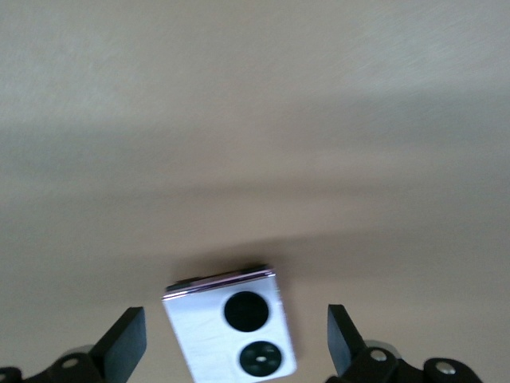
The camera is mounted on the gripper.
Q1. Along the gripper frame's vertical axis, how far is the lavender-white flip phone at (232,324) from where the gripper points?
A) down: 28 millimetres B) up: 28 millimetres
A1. A) down: 28 millimetres

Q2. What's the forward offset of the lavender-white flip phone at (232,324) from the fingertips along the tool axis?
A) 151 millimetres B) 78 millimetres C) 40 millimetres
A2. C) 40 millimetres

